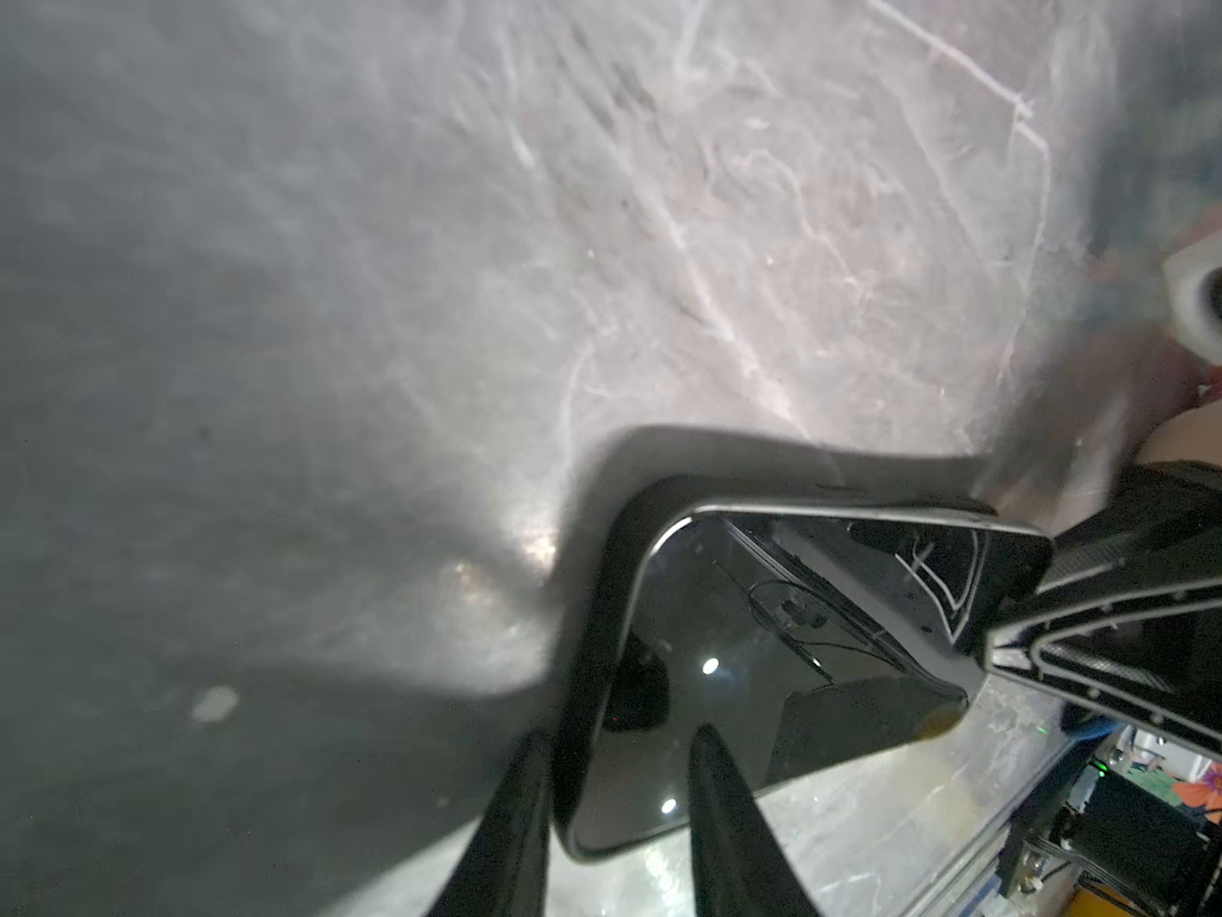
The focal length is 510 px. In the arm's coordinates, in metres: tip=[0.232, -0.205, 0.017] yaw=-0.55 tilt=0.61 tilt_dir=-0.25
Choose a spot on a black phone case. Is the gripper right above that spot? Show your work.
Black phone case: at (596, 603)
Where the gripper would land: (622, 760)
Error right in the image ≈ -0.001 m
Error up in the image ≈ 0.027 m
Image right, in the arm's axes = (cos(yaw), sin(yaw)) = (cos(-0.55), sin(-0.55)) = (0.853, -0.523)
Image up, in the arm's axes = (-sin(yaw), cos(yaw)) = (0.523, 0.853)
Move = error right × image right + error up × image up = -0.001 × (0.853, -0.523) + 0.027 × (0.523, 0.853) = (0.013, 0.024) m
Goal = tip + move = (0.232, -0.205) + (0.013, 0.024) = (0.245, -0.181) m
Length of the move = √(0.013² + 0.024²) = 0.027 m
Lined up (within 0.02 m)? 0.027 ≥ 0.02, so no
